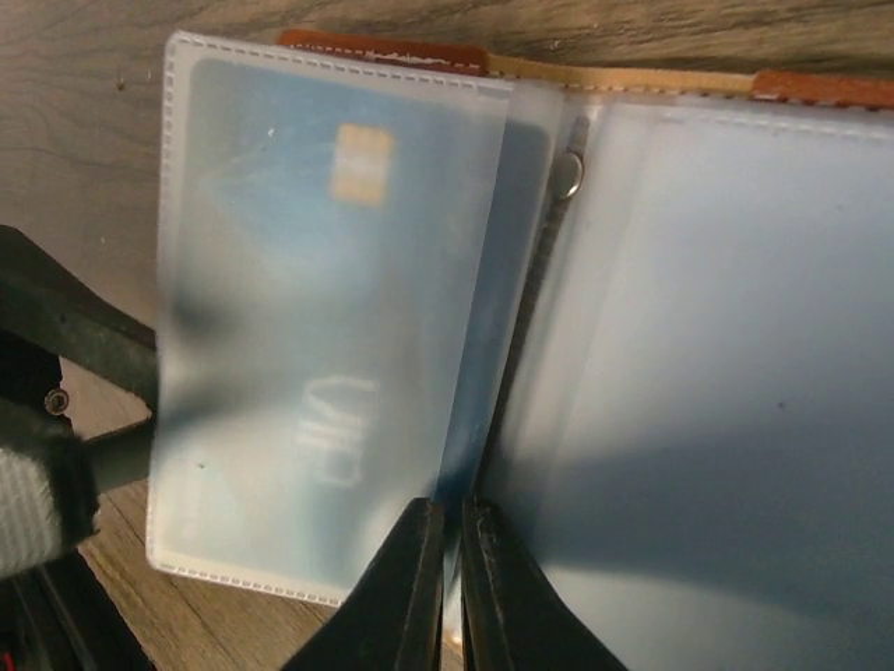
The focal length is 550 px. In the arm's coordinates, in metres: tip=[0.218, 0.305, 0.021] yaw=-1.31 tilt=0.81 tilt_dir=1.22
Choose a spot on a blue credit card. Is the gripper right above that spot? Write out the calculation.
Blue credit card: at (321, 280)
Going straight down, the gripper lands at: (453, 532)
Gap right in the image ≈ -0.009 m
Gap up in the image ≈ 0.044 m
Image right, in the arm's axes = (cos(yaw), sin(yaw)) = (cos(-1.31), sin(-1.31)) = (0.258, -0.966)
Image up, in the arm's axes = (-sin(yaw), cos(yaw)) = (0.966, 0.258)
Move = gap right × image right + gap up × image up = -0.009 × (0.258, -0.966) + 0.044 × (0.966, 0.258) = (0.040, 0.020) m
Goal = tip + move = (0.218, 0.305) + (0.040, 0.020) = (0.258, 0.325) m
Distance to move = √(0.040² + 0.020²) = 0.045 m
Lined up (within 0.02 m)? 0.045 ≥ 0.02, so no
